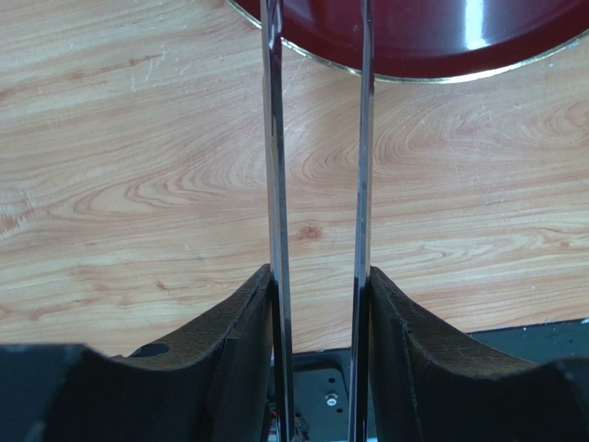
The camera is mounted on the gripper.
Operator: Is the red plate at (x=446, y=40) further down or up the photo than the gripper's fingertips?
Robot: up
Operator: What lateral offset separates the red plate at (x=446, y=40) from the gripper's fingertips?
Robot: 7.1 centimeters right
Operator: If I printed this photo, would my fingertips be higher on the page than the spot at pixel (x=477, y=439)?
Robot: yes
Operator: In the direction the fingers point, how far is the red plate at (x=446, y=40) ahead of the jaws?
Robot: 14.6 centimeters
